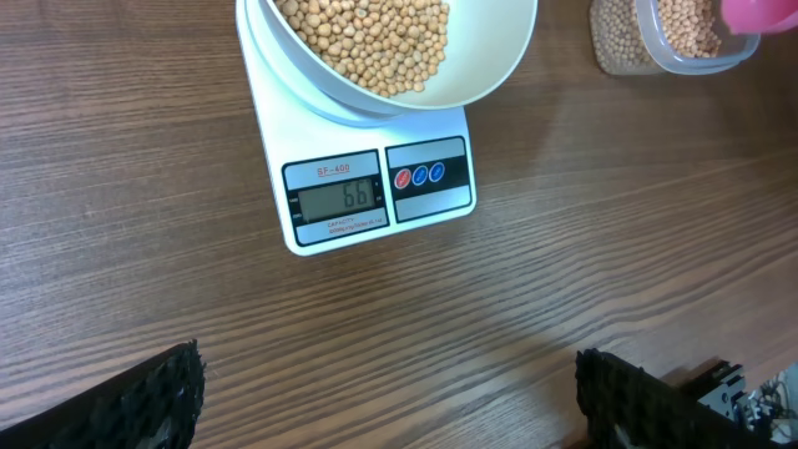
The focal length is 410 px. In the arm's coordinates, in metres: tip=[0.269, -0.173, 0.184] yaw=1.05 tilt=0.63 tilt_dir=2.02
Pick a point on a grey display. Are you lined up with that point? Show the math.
Grey display: pixel (344, 198)
Spot straight below the gripper: (287, 288)
Offset right in the picture ≈ 0.034 m
Offset up in the picture ≈ 0.062 m
Picture right, in the arm's axes = (cos(yaw), sin(yaw)) = (cos(1.05), sin(1.05)) = (0.498, 0.867)
Picture up, in the arm's axes = (-sin(yaw), cos(yaw)) = (-0.867, 0.498)
Move = offset right · picture right + offset up · picture up = 0.034 · (0.498, 0.867) + 0.062 · (-0.867, 0.498) = (-0.037, 0.060) m
Goal = tip + move = (0.269, -0.173) + (-0.037, 0.060) = (0.232, -0.113) m
Distance to move = √((-0.037)² + 0.060²) = 0.070 m
Lined up (within 0.02 m)? 0.070 ≥ 0.02, so no
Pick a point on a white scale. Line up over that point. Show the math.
White scale: pixel (372, 173)
Spot straight below the gripper: (287, 288)
Offset right in the picture ≈ 0.052 m
Offset up in the picture ≈ 0.080 m
Picture right, in the arm's axes = (cos(yaw), sin(yaw)) = (cos(1.05), sin(1.05)) = (0.498, 0.867)
Picture up, in the arm's axes = (-sin(yaw), cos(yaw)) = (-0.867, 0.498)
Move = offset right · picture right + offset up · picture up = 0.052 · (0.498, 0.867) + 0.080 · (-0.867, 0.498) = (-0.043, 0.085) m
Goal = tip + move = (0.269, -0.173) + (-0.043, 0.085) = (0.226, -0.088) m
Distance to move = √((-0.043)² + 0.085²) = 0.095 m
Lined up before moving (within 0.02 m)? 0.095 ≥ 0.02, so no
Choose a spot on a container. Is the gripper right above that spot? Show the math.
Container: pixel (636, 51)
Spot straight below the gripper: (287, 288)
Offset right in the picture ≈ 0.287 m
Offset up in the picture ≈ 0.206 m
Picture right, in the arm's axes = (cos(yaw), sin(yaw)) = (cos(1.05), sin(1.05)) = (0.498, 0.867)
Picture up, in the arm's axes = (-sin(yaw), cos(yaw)) = (-0.867, 0.498)
Move = offset right · picture right + offset up · picture up = 0.287 · (0.498, 0.867) + 0.206 · (-0.867, 0.498) = (-0.036, 0.351) m
Goal = tip + move = (0.269, -0.173) + (-0.036, 0.351) = (0.233, 0.178) m
Distance to move = √((-0.036)² + 0.351²) = 0.353 m
Lined up (within 0.02 m)? 0.353 ≥ 0.02, so no
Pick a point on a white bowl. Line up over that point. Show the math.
White bowl: pixel (491, 25)
Spot straight below the gripper: (287, 288)
Offset right in the picture ≈ 0.113 m
Offset up in the picture ≈ 0.173 m
Picture right, in the arm's axes = (cos(yaw), sin(yaw)) = (cos(1.05), sin(1.05)) = (0.498, 0.867)
Picture up, in the arm's axes = (-sin(yaw), cos(yaw)) = (-0.867, 0.498)
Move = offset right · picture right + offset up · picture up = 0.113 · (0.498, 0.867) + 0.173 · (-0.867, 0.498) = (-0.094, 0.184) m
Goal = tip + move = (0.269, -0.173) + (-0.094, 0.184) = (0.175, 0.011) m
Distance to move = √((-0.094)² + 0.184²) = 0.207 m
Lined up before moving (within 0.02 m)? 0.207 ≥ 0.02, so no
